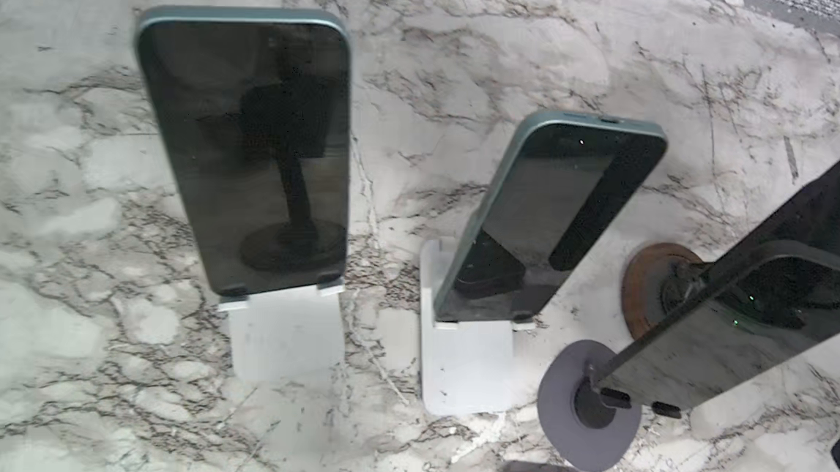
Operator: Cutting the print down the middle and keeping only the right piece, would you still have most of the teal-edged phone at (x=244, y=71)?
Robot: no
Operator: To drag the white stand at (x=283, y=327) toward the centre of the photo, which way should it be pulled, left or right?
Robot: right
